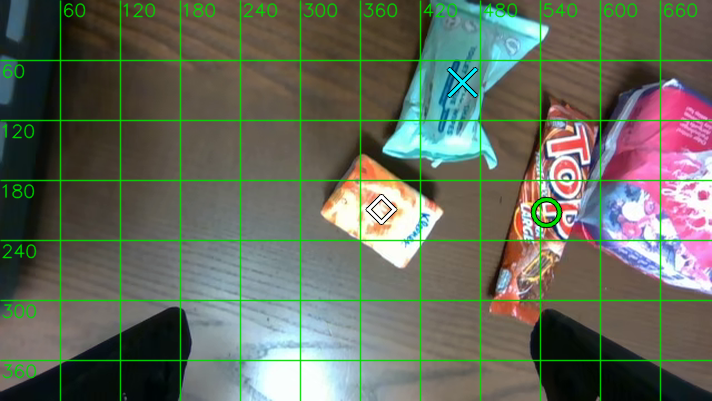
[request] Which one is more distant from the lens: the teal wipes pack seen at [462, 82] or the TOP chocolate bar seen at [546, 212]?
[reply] The TOP chocolate bar.
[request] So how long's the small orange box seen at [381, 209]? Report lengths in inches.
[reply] 2.9 in.
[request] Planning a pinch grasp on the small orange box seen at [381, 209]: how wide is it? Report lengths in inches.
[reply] 2.0 in.
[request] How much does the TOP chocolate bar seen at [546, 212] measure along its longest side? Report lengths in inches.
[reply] 6.9 in.
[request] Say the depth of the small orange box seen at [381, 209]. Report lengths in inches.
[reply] 10.1 in.
